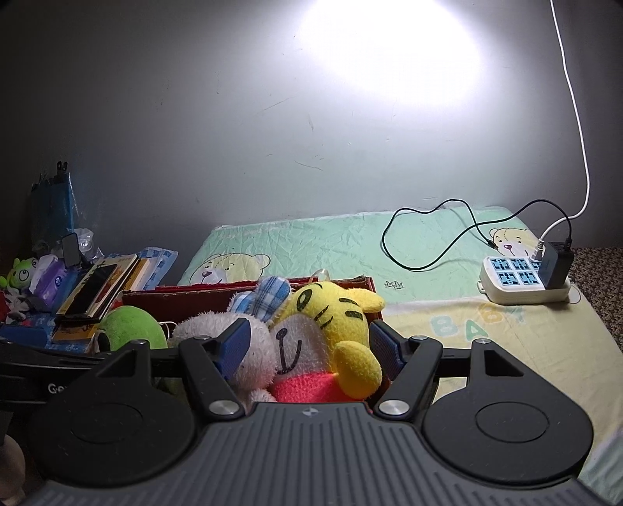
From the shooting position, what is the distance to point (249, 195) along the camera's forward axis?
2.128 ft

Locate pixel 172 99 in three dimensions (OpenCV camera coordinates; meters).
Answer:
(-0.307, -0.338, 0.524)

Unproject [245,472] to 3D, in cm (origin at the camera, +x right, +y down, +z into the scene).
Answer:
(-1.1, 3.7, 3.8)

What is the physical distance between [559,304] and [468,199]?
1.188 ft

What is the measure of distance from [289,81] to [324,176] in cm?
22.0

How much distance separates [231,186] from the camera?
63.8 cm

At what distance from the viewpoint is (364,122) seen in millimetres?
555

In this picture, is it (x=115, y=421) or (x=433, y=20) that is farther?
(x=433, y=20)

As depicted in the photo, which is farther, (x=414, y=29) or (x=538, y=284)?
(x=414, y=29)

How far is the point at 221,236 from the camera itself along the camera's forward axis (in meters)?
0.651

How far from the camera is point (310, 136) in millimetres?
575

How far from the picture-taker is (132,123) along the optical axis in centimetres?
54.5

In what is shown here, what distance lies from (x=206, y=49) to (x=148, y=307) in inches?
20.34

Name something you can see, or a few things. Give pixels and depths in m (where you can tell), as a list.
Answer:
- tiger plush [331,311]: 0.207 m
- power strip [522,280]: 0.368 m
- grey plush [218,331]
- bed sheet [519,338]: 0.320 m

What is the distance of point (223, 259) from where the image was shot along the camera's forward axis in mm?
565

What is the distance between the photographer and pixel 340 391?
0.182 m

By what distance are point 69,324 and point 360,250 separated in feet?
2.019

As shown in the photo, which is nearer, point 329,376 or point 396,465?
point 396,465
